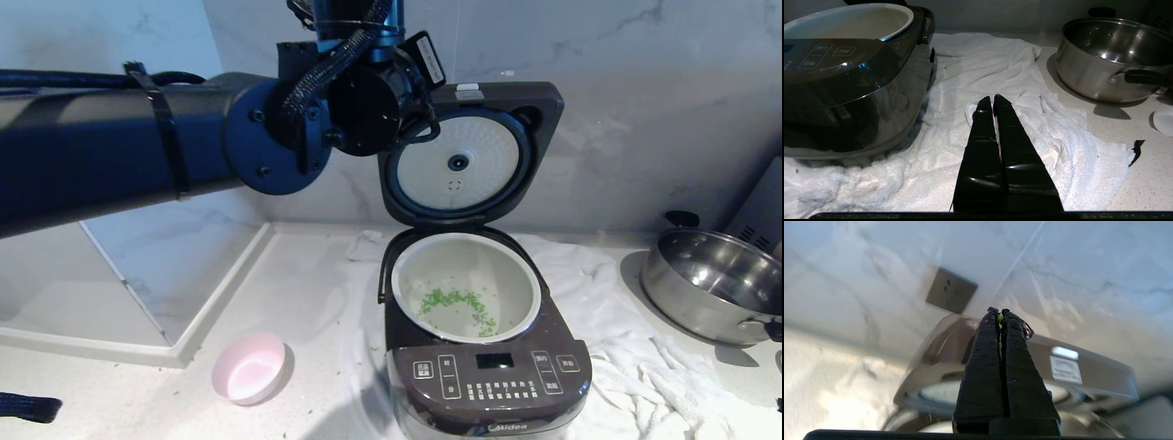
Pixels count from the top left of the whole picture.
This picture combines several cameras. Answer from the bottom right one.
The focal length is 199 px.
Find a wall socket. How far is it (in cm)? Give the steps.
Location: (951, 289)
Opposite edges: (932, 283), (970, 299)
Apparent size = √((970 − 932)² + (299 − 283)²) = 41 px
Real size ≈ 8.9 cm
Distance = focal length × real size ÷ apparent size = 199 × 8.9 ÷ 41 = 43.2 cm
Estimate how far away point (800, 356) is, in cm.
48.8
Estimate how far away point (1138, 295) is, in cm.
45.9
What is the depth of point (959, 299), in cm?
45.1
